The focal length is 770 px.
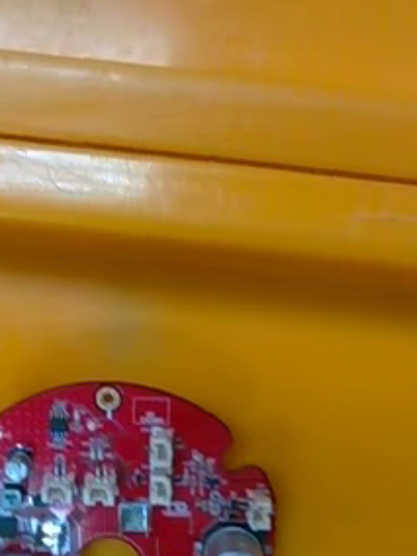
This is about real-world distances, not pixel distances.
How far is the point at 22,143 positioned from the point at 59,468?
0.092m

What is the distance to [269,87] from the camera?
0.151 metres

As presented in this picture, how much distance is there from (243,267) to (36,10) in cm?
8.8

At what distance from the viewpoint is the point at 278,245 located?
0.152 metres

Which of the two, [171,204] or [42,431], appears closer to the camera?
[171,204]

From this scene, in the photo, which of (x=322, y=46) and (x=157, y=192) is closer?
(x=157, y=192)

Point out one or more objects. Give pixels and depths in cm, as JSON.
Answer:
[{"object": "board", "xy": [110, 539], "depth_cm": 20.7}]

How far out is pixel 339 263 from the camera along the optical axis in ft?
0.528

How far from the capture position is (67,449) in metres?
0.200

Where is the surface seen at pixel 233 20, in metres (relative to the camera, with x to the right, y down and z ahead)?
(0.006, -0.066, 0.212)

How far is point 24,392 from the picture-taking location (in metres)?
0.211

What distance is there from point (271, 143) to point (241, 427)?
0.092 metres

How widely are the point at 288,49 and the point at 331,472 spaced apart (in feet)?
0.377

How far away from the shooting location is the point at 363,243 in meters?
0.151

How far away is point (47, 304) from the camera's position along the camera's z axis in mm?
211

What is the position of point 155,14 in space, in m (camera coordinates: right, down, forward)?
(-0.014, -0.068, 0.212)

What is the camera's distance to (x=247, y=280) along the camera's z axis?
0.697 feet
